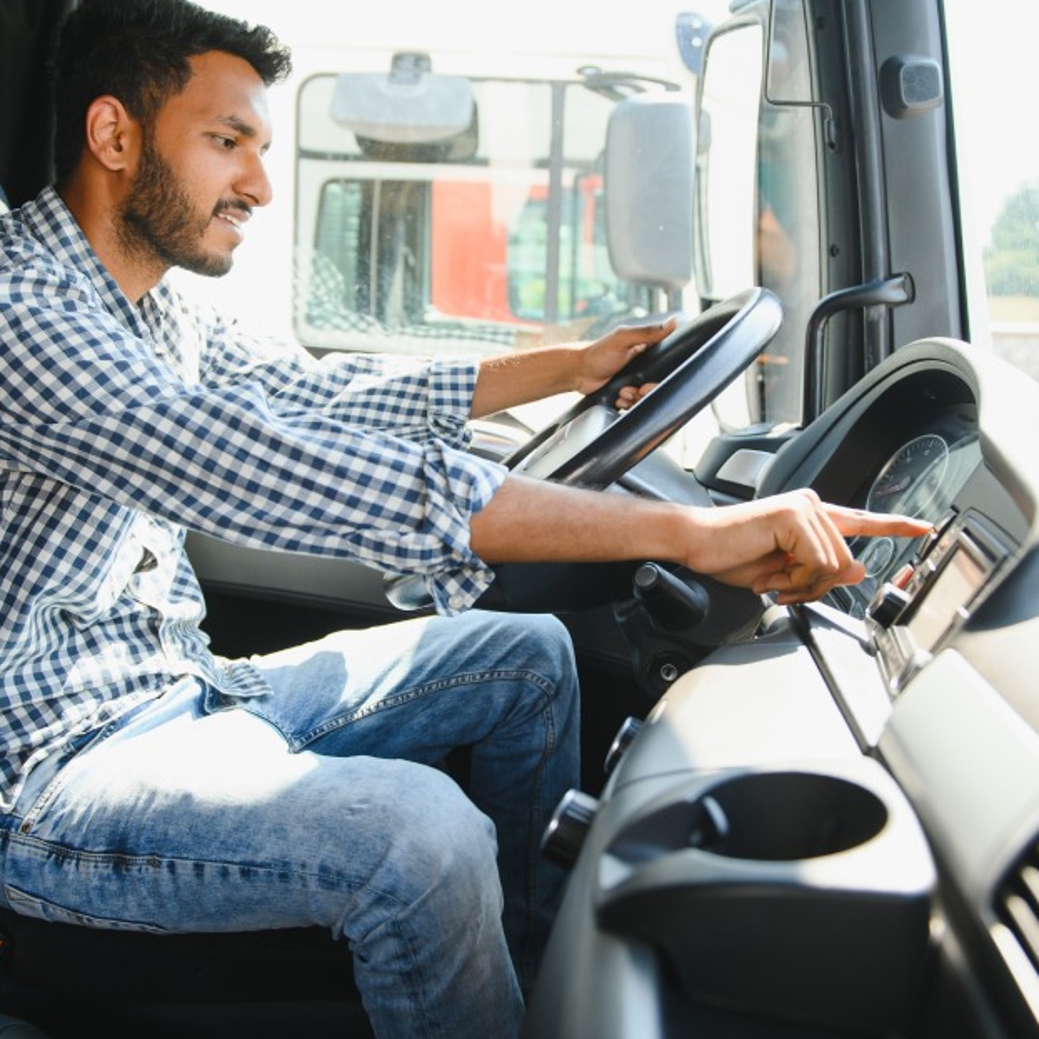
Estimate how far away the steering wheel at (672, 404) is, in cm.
136.1
